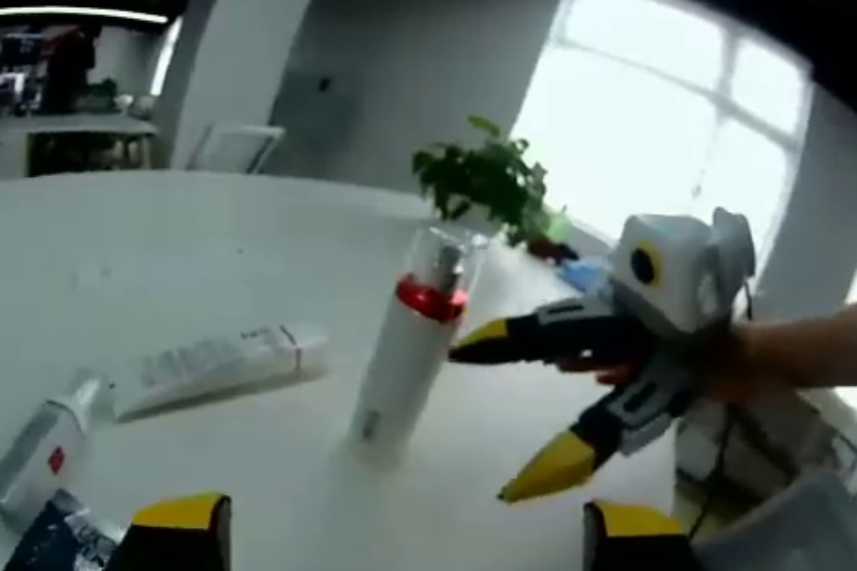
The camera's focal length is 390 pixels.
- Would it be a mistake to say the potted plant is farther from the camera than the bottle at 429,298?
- No.
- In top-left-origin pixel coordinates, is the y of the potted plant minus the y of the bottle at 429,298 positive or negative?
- Negative.
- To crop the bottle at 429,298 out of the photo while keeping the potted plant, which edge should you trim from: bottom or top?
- Bottom.
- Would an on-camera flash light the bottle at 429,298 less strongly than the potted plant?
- No.
